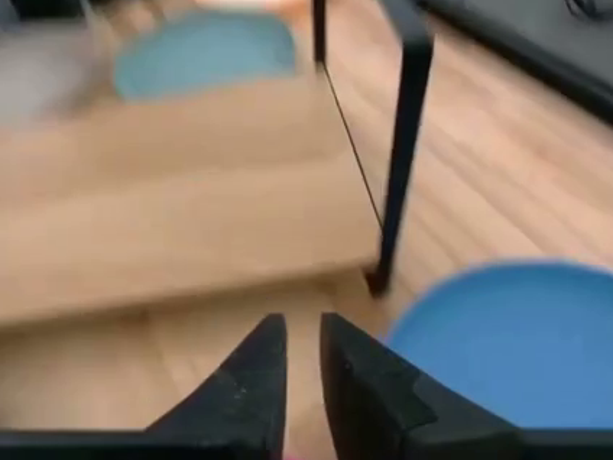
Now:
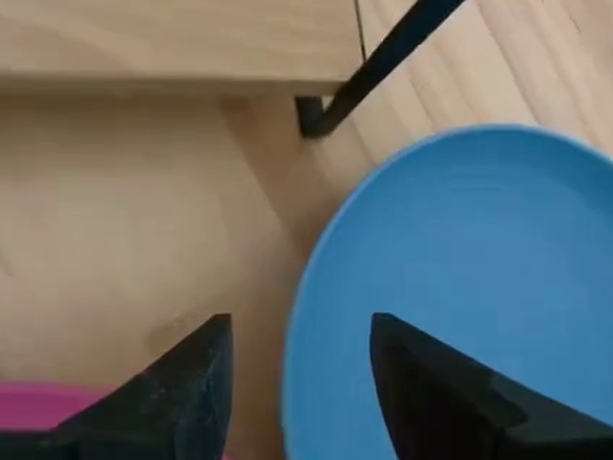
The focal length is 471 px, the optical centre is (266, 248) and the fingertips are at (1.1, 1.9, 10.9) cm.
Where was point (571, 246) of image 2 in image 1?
[590, 331]
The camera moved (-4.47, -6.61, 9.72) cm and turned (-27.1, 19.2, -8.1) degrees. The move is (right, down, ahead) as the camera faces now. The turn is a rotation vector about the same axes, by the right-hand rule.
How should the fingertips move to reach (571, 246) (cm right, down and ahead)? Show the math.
In image 1: (590, 331)
Lens distortion: small
Corrected for the turn = (590, 331) rotated by (27.1, -19.2, 8.1) degrees = (398, 136)
Parallax in x = 398 − 571 = -173 px
Pixels from centre = 398 − 266 = 132 px
Depth = (focal length × move right − pixels from centre × move ahead) ÷ parallax = (471 × (-4.47) − 132 × 9.72) ÷ (-173) = (-2105.37 − 1283.04) ÷ (-173) = -3388.41 ÷ (-173) = 19.6 cm
Right of the camera = (x − centre x) × depth ÷ focal length = (571 − 266) × 19.6 ÷ 471 = 12.7 cm
Down from the camera = (y − centre y) × depth ÷ focal length = (246 − 248) × 19.6 ÷ 471 = -0.1 cm
Offset = (right, down, depth) − fingertips = (12.7, -0.1, 19.6) − (1.1, 1.9, 10.9) = (11.6, -2.0, 8.7) cm
Is that point where the fingertips would close? no
